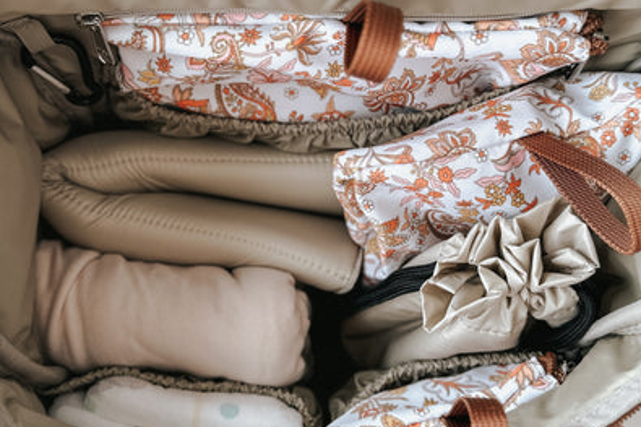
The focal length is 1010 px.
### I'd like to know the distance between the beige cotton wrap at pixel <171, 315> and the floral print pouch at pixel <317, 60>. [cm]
15.6

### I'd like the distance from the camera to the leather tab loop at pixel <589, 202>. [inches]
18.7

